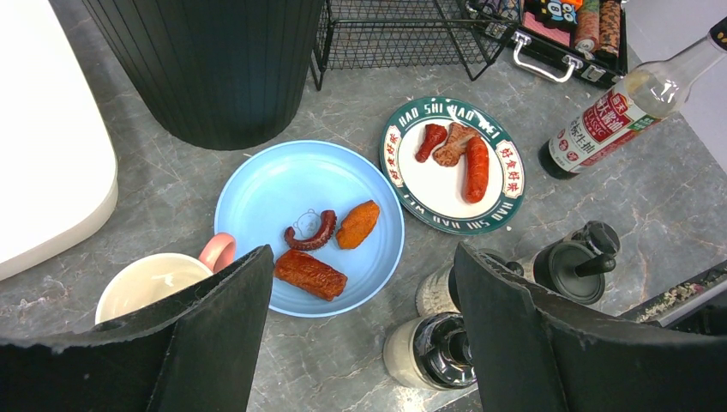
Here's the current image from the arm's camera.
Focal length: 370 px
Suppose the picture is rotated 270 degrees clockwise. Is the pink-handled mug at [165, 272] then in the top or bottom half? Bottom
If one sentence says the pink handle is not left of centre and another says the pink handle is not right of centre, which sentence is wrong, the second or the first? The first
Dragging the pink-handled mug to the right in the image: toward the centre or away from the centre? Toward the centre
